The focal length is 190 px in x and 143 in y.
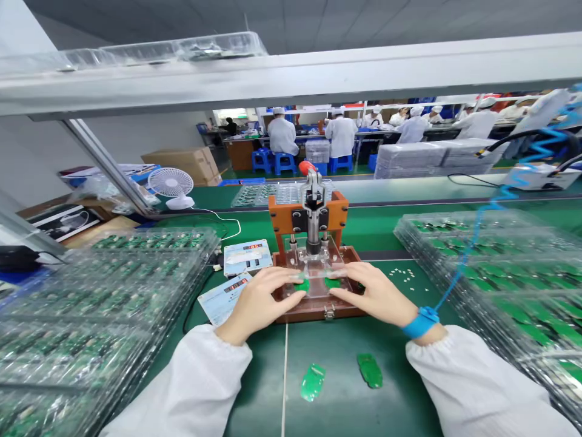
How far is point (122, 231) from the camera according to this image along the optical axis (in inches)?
23.40

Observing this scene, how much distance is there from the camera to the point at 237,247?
52.4cm

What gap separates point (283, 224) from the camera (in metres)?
0.307

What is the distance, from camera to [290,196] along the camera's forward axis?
941mm

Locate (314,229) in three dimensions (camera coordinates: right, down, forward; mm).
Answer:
(33, 21, 272)

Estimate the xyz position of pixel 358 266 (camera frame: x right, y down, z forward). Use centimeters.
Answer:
(12.1, 11.5, 34.0)

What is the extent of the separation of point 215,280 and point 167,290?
0.107 metres

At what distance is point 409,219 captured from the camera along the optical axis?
538mm

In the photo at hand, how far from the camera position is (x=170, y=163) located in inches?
71.79

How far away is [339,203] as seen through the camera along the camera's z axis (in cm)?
29.5

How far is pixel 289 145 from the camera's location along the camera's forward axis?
3.205 metres

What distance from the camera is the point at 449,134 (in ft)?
9.627

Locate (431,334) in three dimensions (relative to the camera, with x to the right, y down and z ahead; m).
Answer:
(0.189, 0.208, 0.252)
